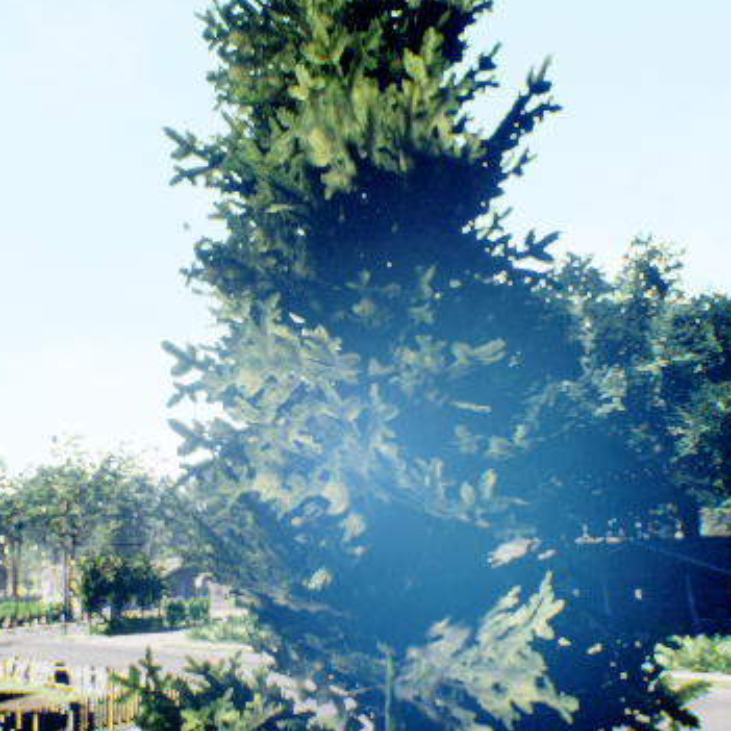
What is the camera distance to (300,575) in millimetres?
7859

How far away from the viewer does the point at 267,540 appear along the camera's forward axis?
8.03 metres

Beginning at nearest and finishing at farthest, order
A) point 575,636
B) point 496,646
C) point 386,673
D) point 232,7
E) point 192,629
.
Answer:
1. point 386,673
2. point 496,646
3. point 575,636
4. point 232,7
5. point 192,629

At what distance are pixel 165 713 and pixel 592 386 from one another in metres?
32.3

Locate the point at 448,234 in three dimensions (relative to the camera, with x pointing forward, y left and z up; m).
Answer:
(9.32, -1.04, 1.71)

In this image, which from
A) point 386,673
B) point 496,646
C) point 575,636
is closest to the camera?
point 386,673

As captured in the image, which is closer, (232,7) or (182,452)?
(182,452)

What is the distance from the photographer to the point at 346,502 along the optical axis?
23.5ft

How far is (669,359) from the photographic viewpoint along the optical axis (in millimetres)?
37224

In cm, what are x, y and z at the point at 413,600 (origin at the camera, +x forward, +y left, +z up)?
(798, -54, -286)

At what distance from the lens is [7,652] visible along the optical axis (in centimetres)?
4415

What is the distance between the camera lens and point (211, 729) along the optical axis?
5.99 meters

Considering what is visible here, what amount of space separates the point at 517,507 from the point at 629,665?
2.39 m

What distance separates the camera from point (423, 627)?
861 centimetres

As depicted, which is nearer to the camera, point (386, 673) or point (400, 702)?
point (386, 673)

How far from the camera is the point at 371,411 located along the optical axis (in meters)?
6.56

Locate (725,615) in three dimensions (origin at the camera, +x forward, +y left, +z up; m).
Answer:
(51.61, -25.94, -18.56)

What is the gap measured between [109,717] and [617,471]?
2681 cm

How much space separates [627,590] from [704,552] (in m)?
6.73

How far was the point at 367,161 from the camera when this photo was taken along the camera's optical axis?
8.50m

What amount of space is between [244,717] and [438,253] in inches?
240

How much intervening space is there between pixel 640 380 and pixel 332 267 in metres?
31.1

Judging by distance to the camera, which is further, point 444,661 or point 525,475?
point 525,475
